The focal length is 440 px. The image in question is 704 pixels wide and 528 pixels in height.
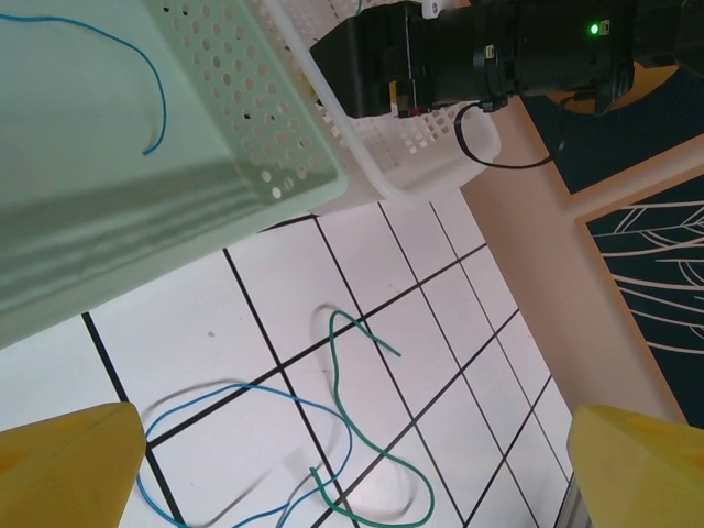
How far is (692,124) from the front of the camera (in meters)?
0.484

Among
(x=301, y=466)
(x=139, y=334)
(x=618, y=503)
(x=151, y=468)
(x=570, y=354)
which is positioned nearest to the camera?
(x=618, y=503)

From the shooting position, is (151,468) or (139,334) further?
(139,334)

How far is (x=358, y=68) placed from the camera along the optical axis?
0.271 metres

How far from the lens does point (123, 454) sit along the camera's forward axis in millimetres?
89

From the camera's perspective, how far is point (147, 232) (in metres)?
0.273

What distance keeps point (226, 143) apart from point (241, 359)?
16.8 centimetres

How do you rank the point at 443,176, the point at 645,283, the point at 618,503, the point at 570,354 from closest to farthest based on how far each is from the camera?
the point at 618,503, the point at 443,176, the point at 645,283, the point at 570,354

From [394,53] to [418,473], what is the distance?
1.033 feet

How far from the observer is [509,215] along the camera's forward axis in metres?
0.628

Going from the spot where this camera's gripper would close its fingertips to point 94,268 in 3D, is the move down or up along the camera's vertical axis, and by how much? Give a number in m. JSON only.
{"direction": "up", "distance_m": 0.033}

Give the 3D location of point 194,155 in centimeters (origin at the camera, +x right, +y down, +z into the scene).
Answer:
(-11.4, -8.1, 31.7)

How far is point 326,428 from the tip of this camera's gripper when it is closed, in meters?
0.236

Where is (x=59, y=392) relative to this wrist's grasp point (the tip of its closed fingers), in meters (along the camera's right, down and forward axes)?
(-0.146, 0.028, 0.121)

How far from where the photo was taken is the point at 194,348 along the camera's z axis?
26.9cm

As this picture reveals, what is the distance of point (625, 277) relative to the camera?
561 millimetres

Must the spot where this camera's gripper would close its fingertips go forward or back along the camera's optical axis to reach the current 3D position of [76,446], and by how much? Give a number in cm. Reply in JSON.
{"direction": "back", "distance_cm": 2.0}

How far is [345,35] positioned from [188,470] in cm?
27.1

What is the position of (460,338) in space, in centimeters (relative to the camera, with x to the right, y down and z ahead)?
(12.0, 7.8, 47.3)

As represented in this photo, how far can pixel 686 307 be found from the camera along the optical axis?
52.8 centimetres

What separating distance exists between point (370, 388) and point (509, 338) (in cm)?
26.8

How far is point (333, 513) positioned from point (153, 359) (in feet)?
0.522

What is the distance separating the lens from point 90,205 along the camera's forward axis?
255mm

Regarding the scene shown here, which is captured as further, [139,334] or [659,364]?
[659,364]

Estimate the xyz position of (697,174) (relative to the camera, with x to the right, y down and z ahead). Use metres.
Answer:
(0.398, -0.105, 0.492)

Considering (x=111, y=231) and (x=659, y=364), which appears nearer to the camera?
(x=111, y=231)

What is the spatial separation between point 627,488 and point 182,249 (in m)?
0.180
